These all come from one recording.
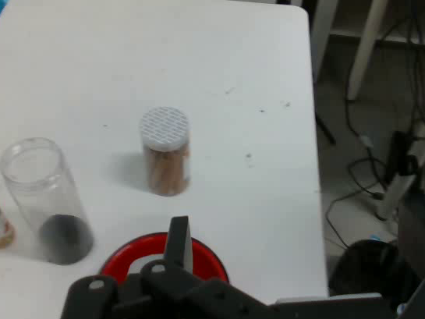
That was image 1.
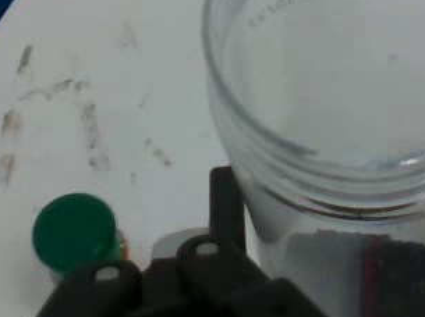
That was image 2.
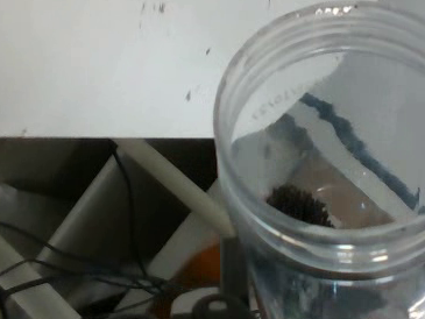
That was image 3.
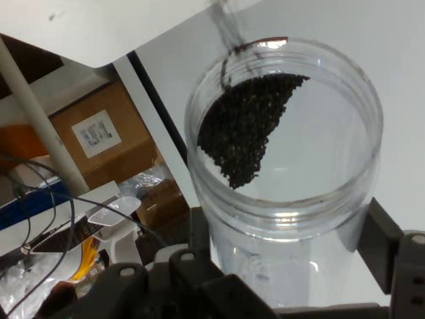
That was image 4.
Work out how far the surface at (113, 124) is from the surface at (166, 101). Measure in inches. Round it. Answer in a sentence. The distance of the surface at (113, 124) from the surface at (166, 101) is about 11 inches.
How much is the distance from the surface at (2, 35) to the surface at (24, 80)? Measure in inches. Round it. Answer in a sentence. Going straight from the surface at (2, 35) to the surface at (24, 80) covers 8 inches.
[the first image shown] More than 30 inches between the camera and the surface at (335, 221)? yes
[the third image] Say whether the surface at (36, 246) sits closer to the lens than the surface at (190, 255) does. no
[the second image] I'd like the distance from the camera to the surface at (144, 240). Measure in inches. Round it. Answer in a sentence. The surface at (144, 240) has a depth from the camera of 19 inches.
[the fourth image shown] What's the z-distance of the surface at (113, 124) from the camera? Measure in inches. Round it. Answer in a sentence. The camera is separated from the surface at (113, 124) by 52 inches.
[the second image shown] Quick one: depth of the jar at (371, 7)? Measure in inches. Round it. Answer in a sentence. The estimated depth of the jar at (371, 7) from the camera is 7 inches.
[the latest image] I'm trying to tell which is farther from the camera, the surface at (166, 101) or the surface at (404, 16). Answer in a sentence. Looking at the surface at (166, 101) and the surface at (404, 16), the one further back is the surface at (166, 101).
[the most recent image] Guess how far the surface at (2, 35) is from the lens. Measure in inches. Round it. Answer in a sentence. From where the picture was taken, the surface at (2, 35) is about 50 inches away.
